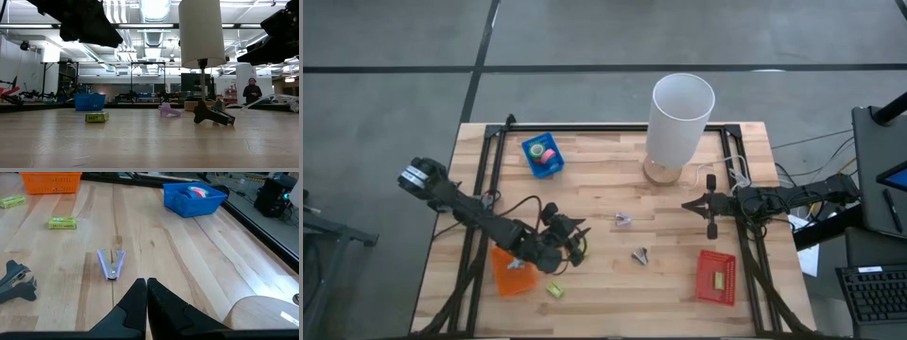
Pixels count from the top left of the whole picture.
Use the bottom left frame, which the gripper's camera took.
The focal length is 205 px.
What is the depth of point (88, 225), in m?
0.431
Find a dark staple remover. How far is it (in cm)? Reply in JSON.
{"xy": [13, 284], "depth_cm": 24.5}
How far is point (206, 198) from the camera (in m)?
0.513
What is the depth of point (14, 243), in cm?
34.7
